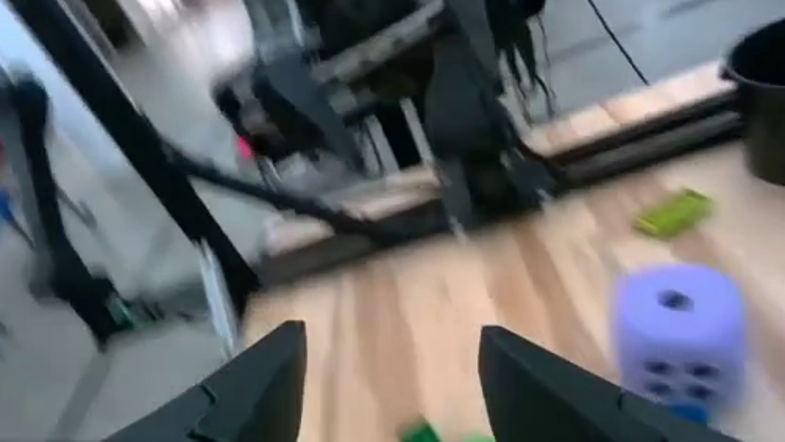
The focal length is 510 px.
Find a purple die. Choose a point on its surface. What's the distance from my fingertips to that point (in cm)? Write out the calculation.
Where the fingertips would meet: at (395, 342), depth ≈ 10.9 cm
Purple die: at (678, 341), depth ≈ 34.0 cm
Ahead = object depth - fingertip depth = 34.0 - 10.9 = 23.1 cm
Right of the fingertips ≈ 21.4 cm
Down from the fingertips ≈ 3.9 cm
Distance = sqrt(ahead^2 + right^2 + down^2) = sqrt(23.1^2 + 21.4^2 + 3.9^2) = 31.7 cm
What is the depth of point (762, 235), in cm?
46.4
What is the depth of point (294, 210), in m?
0.635
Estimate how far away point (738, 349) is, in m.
0.334
